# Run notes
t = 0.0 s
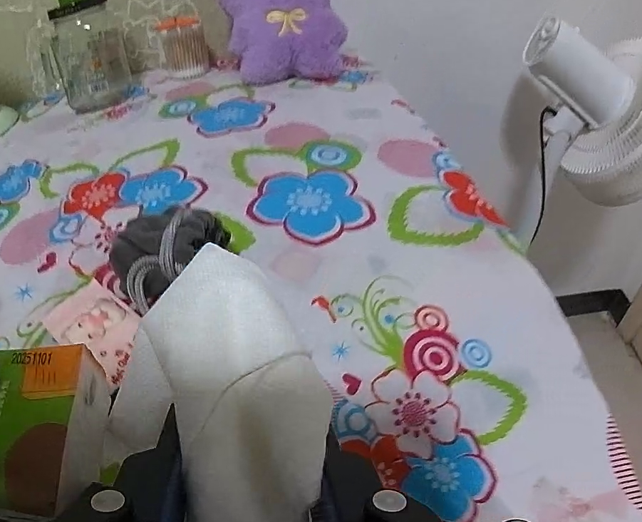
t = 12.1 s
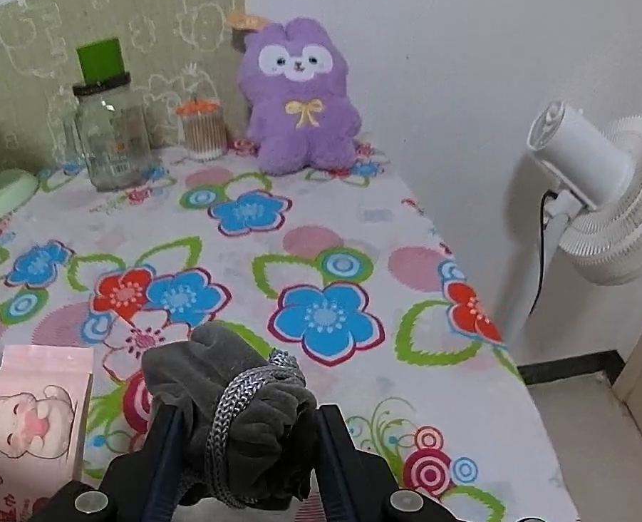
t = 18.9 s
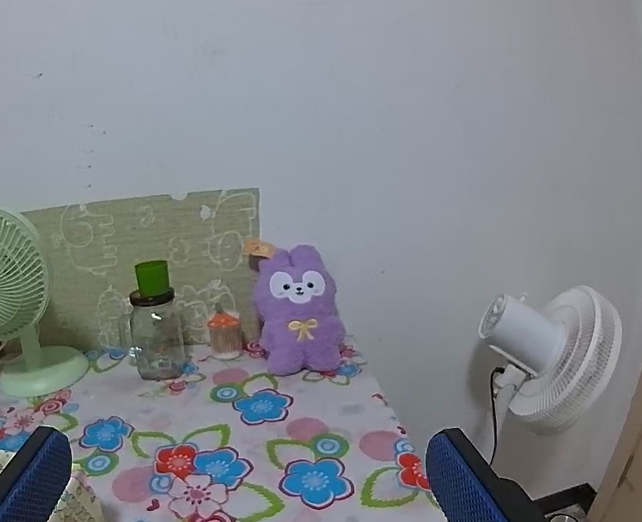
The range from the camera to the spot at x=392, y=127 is 77.7cm.
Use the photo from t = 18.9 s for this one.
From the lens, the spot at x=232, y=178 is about 75.0cm away.
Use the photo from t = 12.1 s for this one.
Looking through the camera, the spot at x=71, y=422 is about 11.7cm away.
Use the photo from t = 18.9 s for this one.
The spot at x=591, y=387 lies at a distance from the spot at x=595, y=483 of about 89.2cm.
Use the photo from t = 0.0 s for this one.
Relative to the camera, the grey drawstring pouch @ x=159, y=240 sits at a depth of 20.7cm.
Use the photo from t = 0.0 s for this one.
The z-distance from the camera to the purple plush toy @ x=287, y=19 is 44.2cm.
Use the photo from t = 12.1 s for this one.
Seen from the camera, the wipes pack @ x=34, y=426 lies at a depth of 11.3cm.
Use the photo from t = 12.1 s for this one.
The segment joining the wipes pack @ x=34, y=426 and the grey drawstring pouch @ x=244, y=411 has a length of 7.6cm.
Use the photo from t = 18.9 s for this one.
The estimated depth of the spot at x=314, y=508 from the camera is 39.5cm.
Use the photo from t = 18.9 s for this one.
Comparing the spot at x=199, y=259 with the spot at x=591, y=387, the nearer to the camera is the spot at x=591, y=387.
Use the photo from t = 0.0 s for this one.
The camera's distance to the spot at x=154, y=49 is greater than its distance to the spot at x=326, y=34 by 9.1cm.
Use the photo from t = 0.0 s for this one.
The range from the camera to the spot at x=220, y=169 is 32.3cm.
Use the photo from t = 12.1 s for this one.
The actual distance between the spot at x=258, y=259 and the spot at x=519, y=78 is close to 56.4cm.
